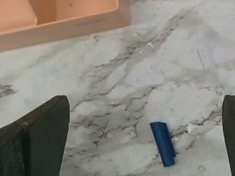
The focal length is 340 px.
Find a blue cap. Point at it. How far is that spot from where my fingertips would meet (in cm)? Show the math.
Where the fingertips would meet: pixel (145, 102), depth ≈ 14.9 cm
Blue cap: pixel (162, 143), depth ≈ 30.4 cm
Ahead = object depth − fingertip depth = 30.4 − 14.9 = 15.5 cm
Right of the fingertips ≈ 0.8 cm
Down from the fingertips ≈ 5.6 cm
Distance = √(ahead² + right² + down²) = √(15.5² + 0.8² + 5.6²) = 16.5 cm
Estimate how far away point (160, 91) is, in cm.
32.6
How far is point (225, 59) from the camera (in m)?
0.322
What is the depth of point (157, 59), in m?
0.334
